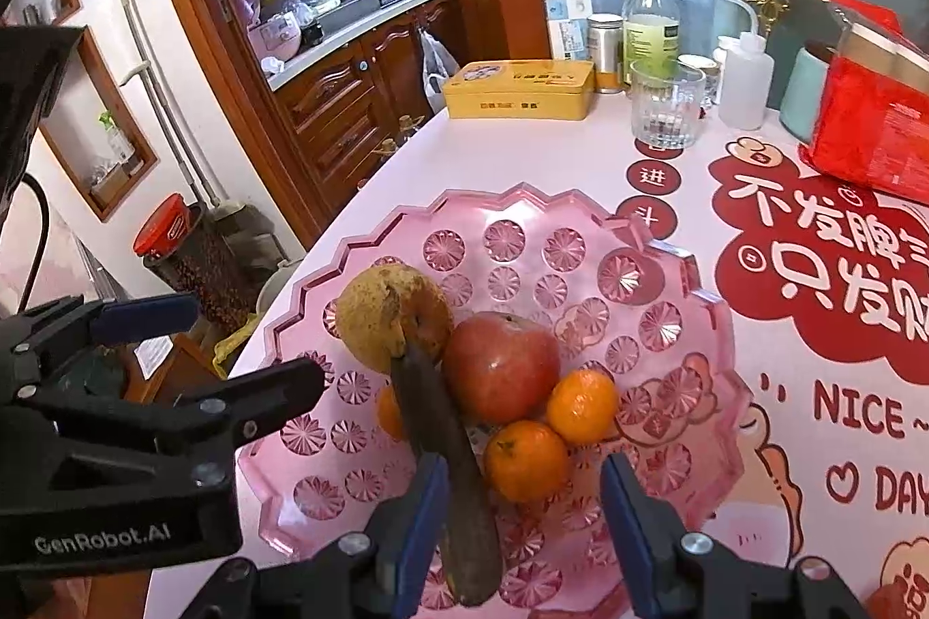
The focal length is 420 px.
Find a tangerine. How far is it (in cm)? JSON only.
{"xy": [387, 416], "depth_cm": 23.4}
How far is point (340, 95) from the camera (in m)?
1.094
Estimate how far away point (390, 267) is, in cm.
22.3
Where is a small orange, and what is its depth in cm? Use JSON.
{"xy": [527, 465], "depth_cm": 20.3}
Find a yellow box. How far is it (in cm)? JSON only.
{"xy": [505, 90], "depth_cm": 43.6}
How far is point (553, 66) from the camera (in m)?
0.450
